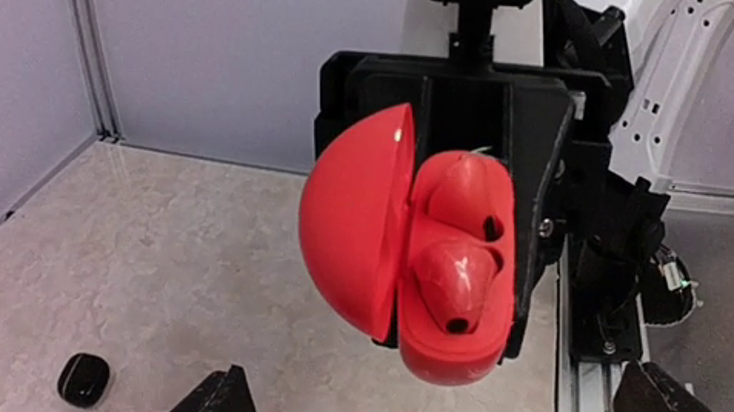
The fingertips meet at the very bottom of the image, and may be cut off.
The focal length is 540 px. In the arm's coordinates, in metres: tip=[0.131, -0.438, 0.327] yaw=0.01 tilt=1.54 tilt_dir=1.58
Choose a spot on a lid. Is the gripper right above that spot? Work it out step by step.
Lid: at (357, 189)
Going straight down, the gripper lands at: (433, 398)
Offset right in the image ≈ -0.014 m
Offset up in the image ≈ 0.015 m
Image right, in the arm's axes = (cos(yaw), sin(yaw)) = (cos(0.01), sin(0.01)) = (1.000, 0.010)
Image up, in the arm's axes = (-sin(yaw), cos(yaw)) = (-0.010, 1.000)
Move = offset right * image right + offset up * image up = -0.014 * (1.000, 0.010) + 0.015 * (-0.010, 1.000) = (-0.014, 0.015) m
New position = tip + move = (0.131, -0.438) + (-0.014, 0.015) = (0.117, -0.423) m
Distance to move = sqrt((-0.014)^2 + 0.015^2) = 0.021 m
Lined up (within 0.02 m)? 0.021 >= 0.02, so no
